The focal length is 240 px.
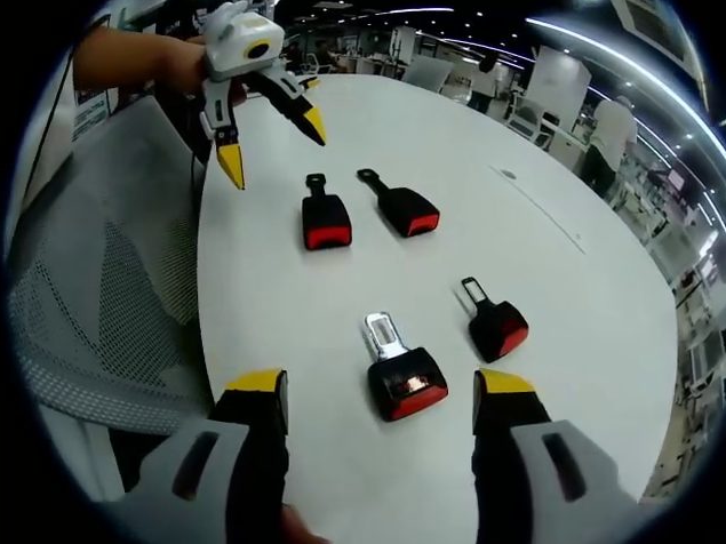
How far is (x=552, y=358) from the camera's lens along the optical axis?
19.9 cm

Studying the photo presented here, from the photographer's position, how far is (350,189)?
0.34 meters

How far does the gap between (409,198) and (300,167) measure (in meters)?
0.20

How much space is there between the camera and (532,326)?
225 millimetres

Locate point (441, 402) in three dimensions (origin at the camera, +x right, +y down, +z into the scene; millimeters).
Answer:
(63, 106, 168)

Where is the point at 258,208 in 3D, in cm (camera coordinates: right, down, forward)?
(-13.8, -8.4, 29.3)

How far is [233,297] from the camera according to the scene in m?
0.21

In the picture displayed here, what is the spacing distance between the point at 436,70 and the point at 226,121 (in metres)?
1.67

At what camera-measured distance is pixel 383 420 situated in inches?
6.16

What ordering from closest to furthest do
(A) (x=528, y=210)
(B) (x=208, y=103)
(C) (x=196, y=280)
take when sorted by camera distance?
(B) (x=208, y=103) → (C) (x=196, y=280) → (A) (x=528, y=210)

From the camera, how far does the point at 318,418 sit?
0.15 metres

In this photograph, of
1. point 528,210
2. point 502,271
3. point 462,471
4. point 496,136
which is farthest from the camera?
point 496,136

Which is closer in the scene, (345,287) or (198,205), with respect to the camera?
(345,287)

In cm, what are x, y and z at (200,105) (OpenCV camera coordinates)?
(-17.5, -17.7, 16.8)

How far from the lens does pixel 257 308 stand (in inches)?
8.05

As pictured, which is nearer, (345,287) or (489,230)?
(345,287)

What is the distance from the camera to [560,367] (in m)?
0.19

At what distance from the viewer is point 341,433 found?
0.481 feet

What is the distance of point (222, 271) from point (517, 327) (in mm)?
295

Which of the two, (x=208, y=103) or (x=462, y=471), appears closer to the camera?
(x=462, y=471)

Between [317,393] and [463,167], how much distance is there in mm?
489

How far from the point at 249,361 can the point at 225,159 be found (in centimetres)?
19.4
